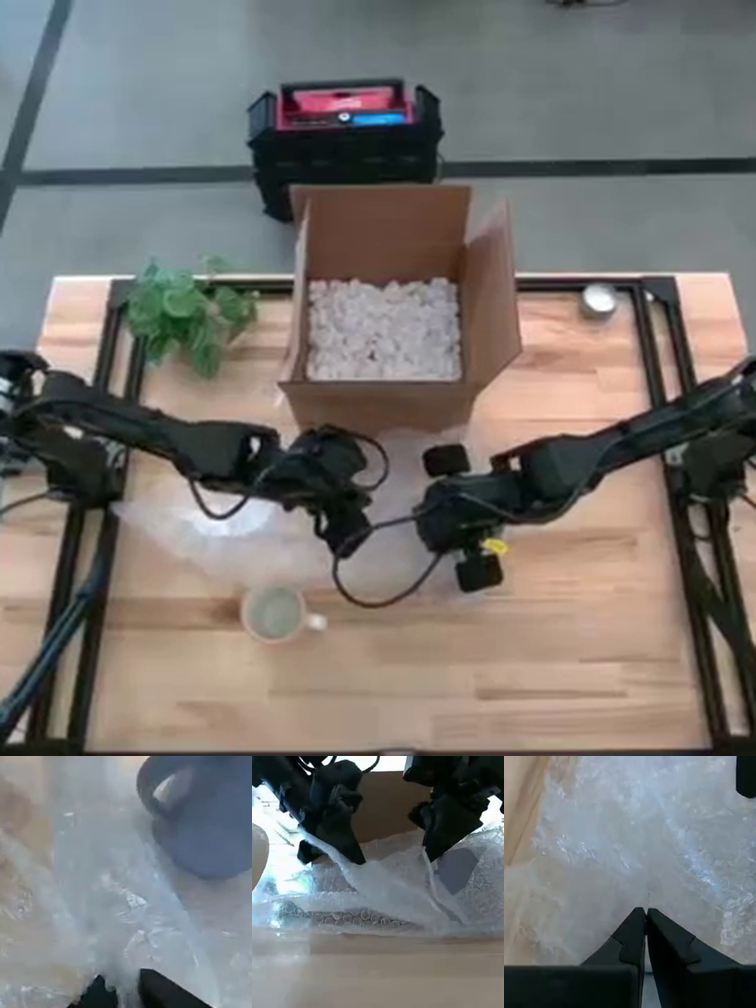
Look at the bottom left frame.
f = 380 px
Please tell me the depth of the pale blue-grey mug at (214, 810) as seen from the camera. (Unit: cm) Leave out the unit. 19.7
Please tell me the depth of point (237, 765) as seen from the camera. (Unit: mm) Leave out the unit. 179
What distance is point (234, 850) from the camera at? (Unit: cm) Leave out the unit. 21.3
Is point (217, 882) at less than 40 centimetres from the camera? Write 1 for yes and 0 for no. 1
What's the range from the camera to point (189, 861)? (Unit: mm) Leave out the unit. 230
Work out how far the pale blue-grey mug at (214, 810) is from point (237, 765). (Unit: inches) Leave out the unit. 1.0
